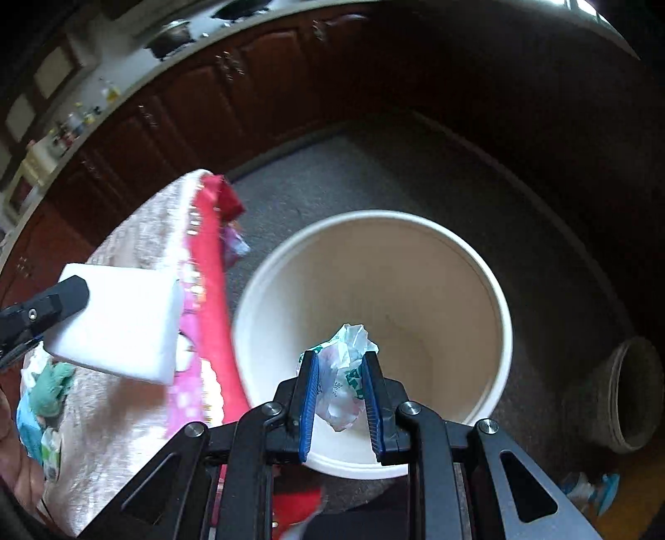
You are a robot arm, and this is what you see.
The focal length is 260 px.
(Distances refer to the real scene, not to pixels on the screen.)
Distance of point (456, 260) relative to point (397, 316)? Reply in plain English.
Taking depth into account, point (397, 316) and point (456, 260) are 182 millimetres apart.
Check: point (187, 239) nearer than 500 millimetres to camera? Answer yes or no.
Yes
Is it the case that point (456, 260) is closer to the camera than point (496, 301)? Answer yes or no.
No
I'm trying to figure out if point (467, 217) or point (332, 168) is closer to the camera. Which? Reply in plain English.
Looking at point (467, 217) and point (332, 168), the camera sits closer to point (467, 217).
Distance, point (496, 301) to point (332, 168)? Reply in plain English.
The estimated distance from point (332, 168) to point (496, 301) is 1053 millimetres.
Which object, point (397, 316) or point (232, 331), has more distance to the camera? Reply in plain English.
Of point (397, 316) and point (232, 331), the one with the larger depth is point (397, 316).
